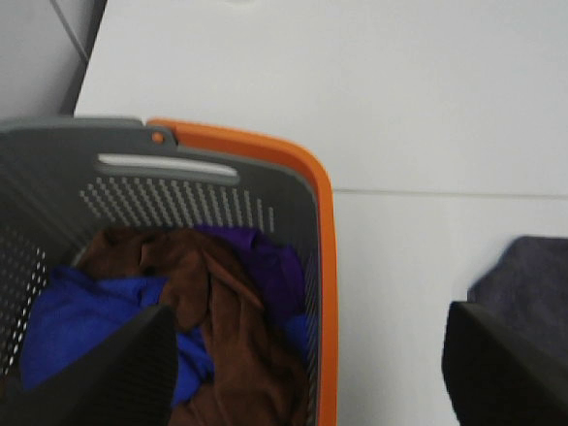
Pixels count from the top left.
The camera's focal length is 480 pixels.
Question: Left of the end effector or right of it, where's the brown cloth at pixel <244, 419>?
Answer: Left.

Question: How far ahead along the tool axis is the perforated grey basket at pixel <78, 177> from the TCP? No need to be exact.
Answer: 28 cm.

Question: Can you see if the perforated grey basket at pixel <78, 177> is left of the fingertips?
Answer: Yes.

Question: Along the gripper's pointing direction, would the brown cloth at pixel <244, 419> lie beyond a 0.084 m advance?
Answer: Yes.

